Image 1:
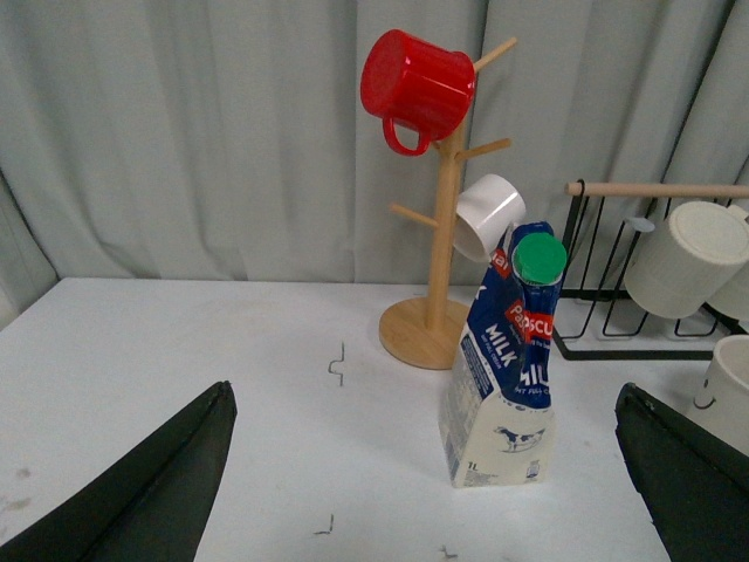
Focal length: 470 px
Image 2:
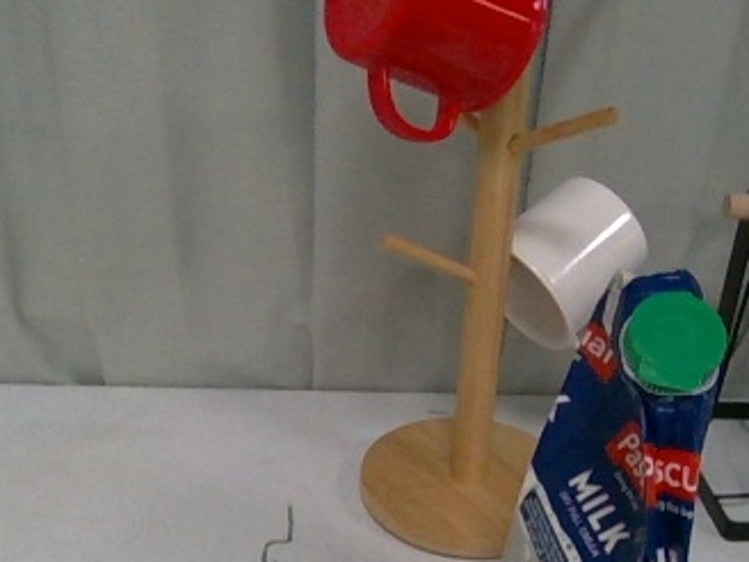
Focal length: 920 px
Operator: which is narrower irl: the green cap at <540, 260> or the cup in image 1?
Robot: the green cap
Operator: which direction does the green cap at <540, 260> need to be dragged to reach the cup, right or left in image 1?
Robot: left
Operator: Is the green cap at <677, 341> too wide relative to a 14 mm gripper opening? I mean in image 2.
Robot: yes
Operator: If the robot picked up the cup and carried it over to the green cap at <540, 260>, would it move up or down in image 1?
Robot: down
